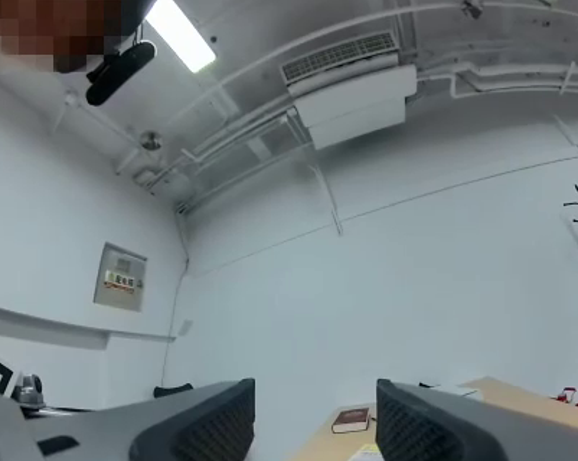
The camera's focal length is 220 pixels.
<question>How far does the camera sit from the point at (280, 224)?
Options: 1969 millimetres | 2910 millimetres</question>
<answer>1969 millimetres</answer>
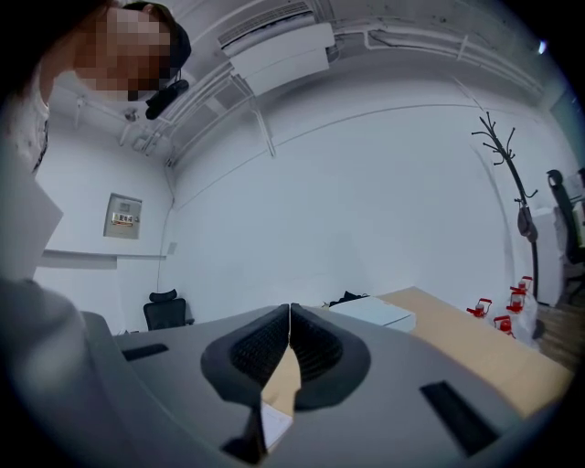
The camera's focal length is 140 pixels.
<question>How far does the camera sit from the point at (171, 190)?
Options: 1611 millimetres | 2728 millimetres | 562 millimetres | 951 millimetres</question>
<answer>1611 millimetres</answer>
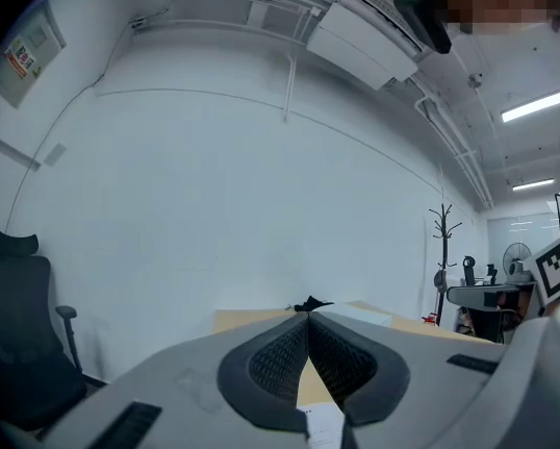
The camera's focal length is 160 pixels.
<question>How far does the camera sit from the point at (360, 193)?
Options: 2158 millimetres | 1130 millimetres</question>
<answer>1130 millimetres</answer>
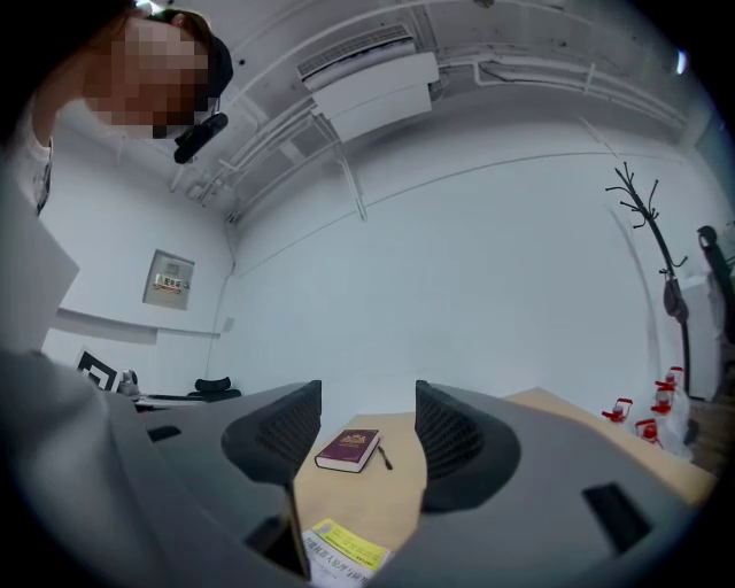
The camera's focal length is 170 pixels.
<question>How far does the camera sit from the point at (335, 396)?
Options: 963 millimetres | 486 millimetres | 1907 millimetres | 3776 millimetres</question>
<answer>963 millimetres</answer>
